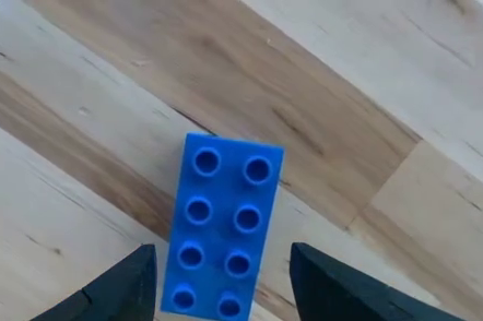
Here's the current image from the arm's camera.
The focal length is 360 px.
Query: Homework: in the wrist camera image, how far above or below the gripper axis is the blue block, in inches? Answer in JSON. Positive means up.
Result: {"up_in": 0.2}
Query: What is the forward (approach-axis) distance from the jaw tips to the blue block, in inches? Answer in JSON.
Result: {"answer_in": 0.4}
